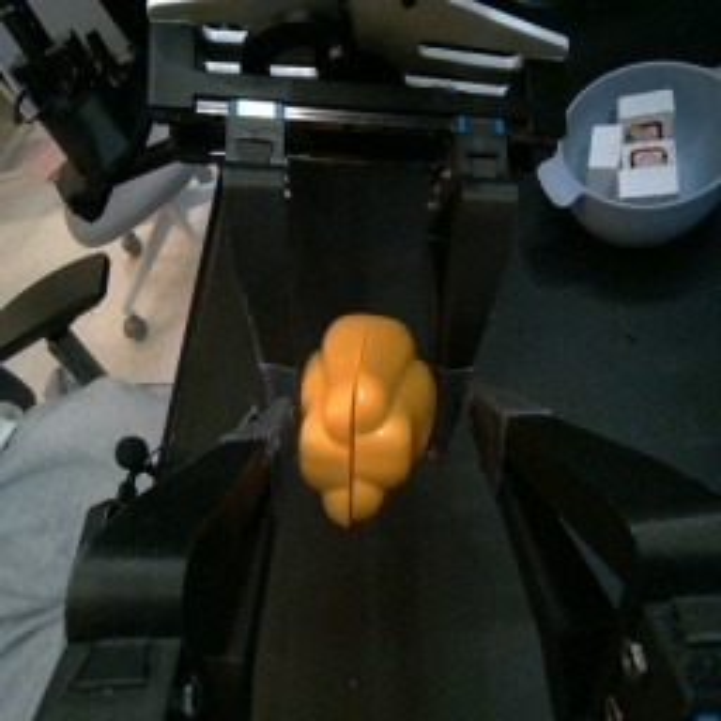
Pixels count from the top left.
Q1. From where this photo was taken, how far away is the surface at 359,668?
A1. Approx. 11.6 in

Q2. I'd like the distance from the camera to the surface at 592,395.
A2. Approx. 13.0 in

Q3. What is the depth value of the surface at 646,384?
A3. Approx. 12.6 in

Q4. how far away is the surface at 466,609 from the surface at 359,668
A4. Approx. 3.1 in

